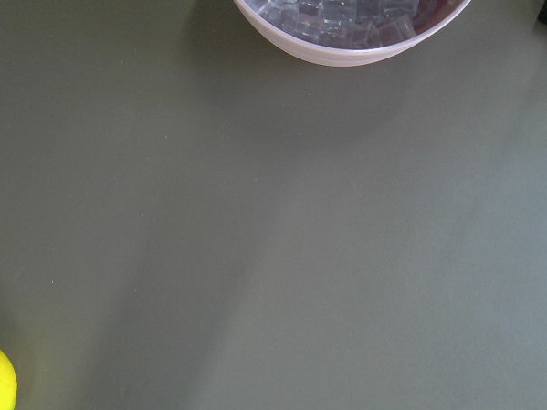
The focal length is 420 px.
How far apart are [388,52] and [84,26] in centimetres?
27.0

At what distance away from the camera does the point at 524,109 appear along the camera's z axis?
37.2cm

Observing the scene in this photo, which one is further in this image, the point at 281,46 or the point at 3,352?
the point at 3,352

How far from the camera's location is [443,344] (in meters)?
0.359

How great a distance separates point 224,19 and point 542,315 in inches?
14.98

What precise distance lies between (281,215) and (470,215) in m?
0.164

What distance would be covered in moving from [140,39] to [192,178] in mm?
134

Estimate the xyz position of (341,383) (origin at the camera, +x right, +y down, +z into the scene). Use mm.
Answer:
(57, 152, 358)

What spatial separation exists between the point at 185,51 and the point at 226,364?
0.276 metres

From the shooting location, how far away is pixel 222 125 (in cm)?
37.3

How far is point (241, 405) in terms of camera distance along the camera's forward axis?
14.07 inches

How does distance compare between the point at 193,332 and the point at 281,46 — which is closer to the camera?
the point at 281,46

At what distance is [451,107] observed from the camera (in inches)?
14.67

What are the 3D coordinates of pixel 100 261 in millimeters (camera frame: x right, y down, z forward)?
(-149, 49, 366)

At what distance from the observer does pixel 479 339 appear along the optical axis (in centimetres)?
36.0

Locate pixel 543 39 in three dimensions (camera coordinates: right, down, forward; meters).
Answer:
(0.243, -0.149, 0.377)

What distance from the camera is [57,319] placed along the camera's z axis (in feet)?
1.191

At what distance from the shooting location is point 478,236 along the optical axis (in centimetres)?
36.5

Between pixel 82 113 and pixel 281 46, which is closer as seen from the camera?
pixel 281 46

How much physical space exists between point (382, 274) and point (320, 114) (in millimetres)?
150

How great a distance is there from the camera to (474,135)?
1.217 feet
